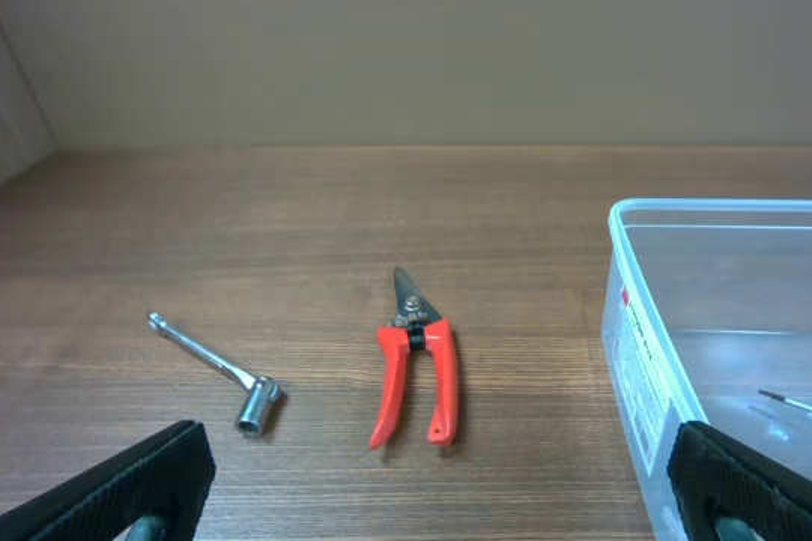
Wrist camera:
lateral gap from the gripper to the container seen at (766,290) (centimeters):
right: 20.6
camera range to the printed label (centimeters):
22.0
jaw tips to the container forward along the gripper's axis (centimeters):
20.5
